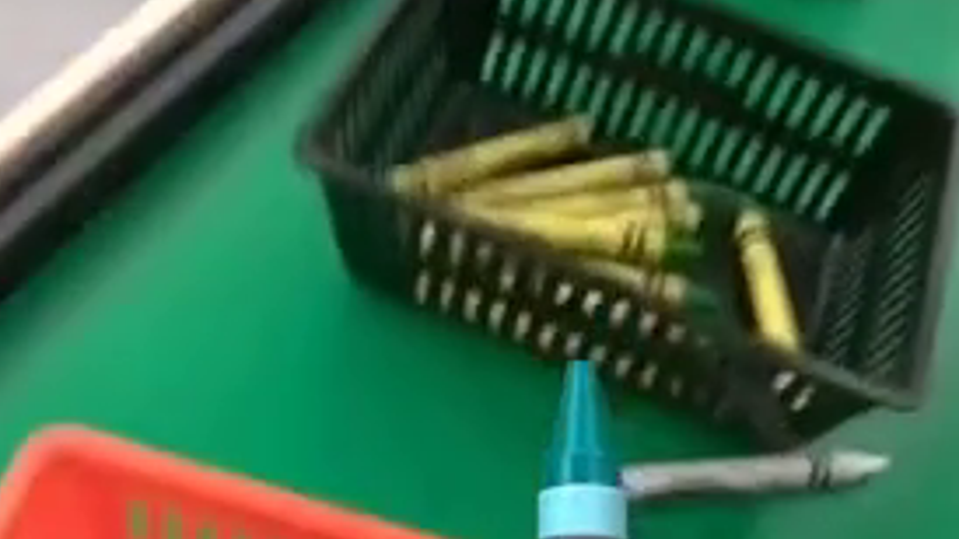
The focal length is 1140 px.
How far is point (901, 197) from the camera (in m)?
0.317
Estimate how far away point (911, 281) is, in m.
0.286
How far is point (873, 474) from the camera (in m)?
0.308
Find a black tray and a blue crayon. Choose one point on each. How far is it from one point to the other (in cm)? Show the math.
Black tray: at (894, 152), depth ≈ 32.1 cm
Blue crayon: at (575, 516), depth ≈ 10.8 cm
Gap in the image plane ≈ 13.9 cm
Depth gap = 32.1 - 10.8 = 21.3 cm
Total distance = √(gap in the image plane² + depth gap²) = √(13.9² + 21.3²) = 25.4 cm
